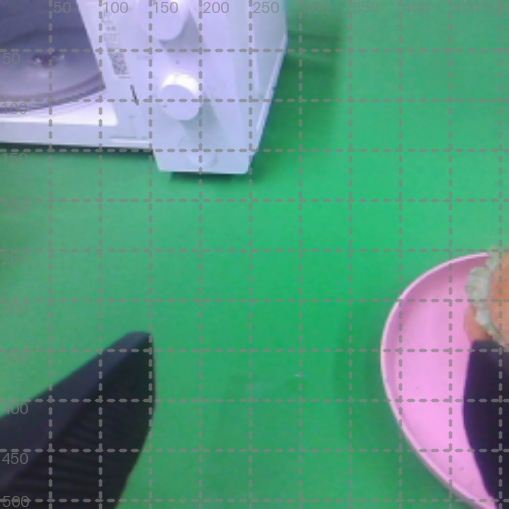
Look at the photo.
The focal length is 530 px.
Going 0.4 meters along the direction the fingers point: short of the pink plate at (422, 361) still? no
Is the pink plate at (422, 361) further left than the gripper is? no
